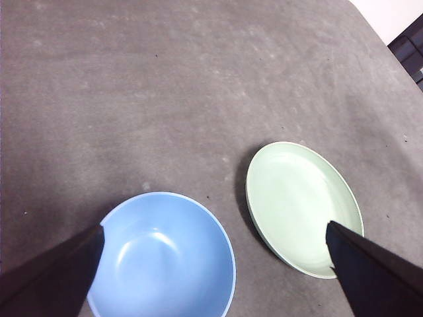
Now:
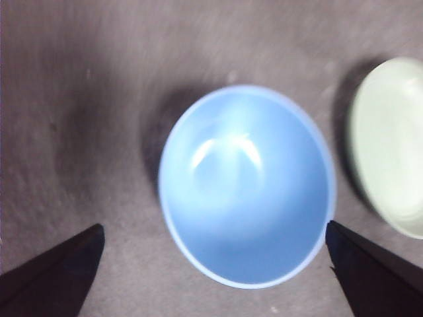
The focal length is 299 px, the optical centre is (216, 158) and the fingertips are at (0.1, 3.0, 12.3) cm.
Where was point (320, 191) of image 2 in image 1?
[226, 266]
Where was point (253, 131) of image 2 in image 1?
[166, 225]
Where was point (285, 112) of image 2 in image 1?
[190, 206]
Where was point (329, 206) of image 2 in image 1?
[233, 278]
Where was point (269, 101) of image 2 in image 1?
[175, 200]
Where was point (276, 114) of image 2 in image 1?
[182, 209]
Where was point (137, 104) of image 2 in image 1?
[68, 228]
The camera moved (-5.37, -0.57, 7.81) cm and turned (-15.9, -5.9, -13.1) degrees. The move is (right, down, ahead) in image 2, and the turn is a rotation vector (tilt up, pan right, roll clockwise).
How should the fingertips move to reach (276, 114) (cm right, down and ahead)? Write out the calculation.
Match in image 1: (182, 209)
Lens distortion: small
Without the rotation = (182, 209) rotated by (15.9, 5.9, 13.1) degrees = (212, 121)
Shift in x = 212 − 276 = -64 px
Pixels from centre = 212 − 216 = -4 px
Depth = (focal length × move right − pixels from centre × move ahead) ÷ shift = (299 × (-5.37) − (-4) × 7.81) ÷ (-64) = (-1605.63 − (-31.24)) ÷ (-64) = -1574.39 ÷ (-64) = 24.6 cm
Right of the camera = (x − centre x) × depth ÷ focal length = (276 − 216) × 24.6 ÷ 299 = 4.9 cm
Down from the camera = (y − centre y) × depth ÷ focal length = (114 − 158) × 24.6 ÷ 299 = -3.6 cm
Offset = (right, down, depth) − fingertips = (4.9, -3.6, 24.6) − (0.1, 3.0, 12.3) = (4.8, -6.6, 12.3) cm
Between the fingers? no
